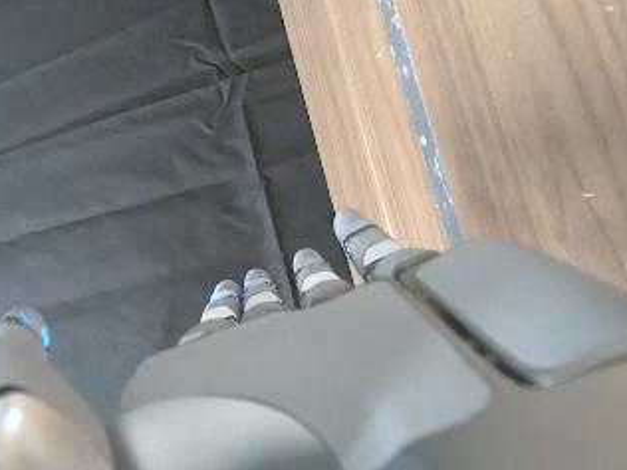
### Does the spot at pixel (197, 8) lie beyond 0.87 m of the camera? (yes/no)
No

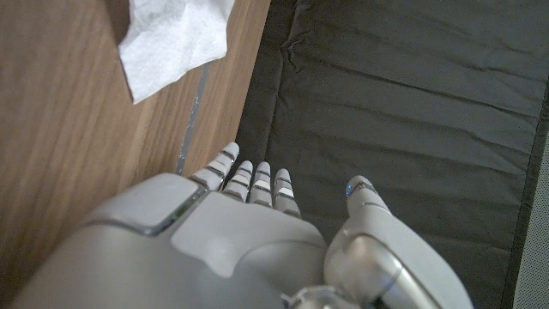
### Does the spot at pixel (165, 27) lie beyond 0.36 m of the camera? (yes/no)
No

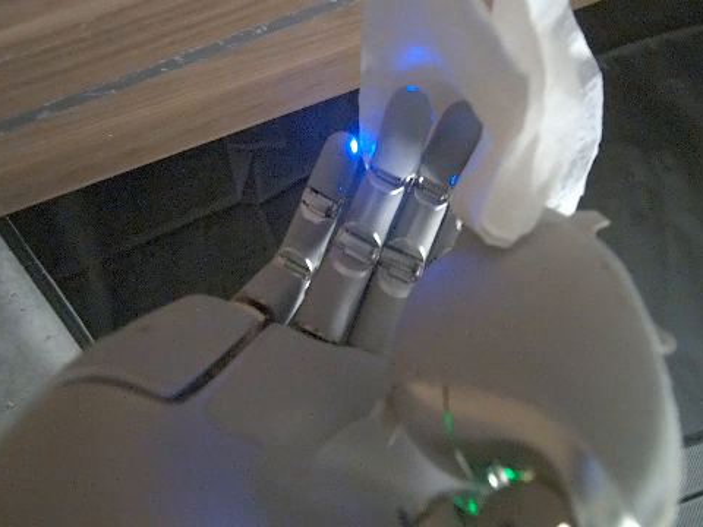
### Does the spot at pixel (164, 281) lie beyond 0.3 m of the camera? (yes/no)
Yes

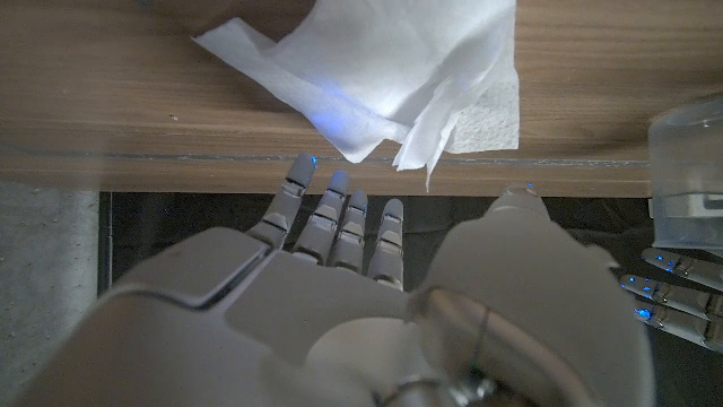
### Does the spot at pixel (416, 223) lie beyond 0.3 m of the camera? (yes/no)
Yes

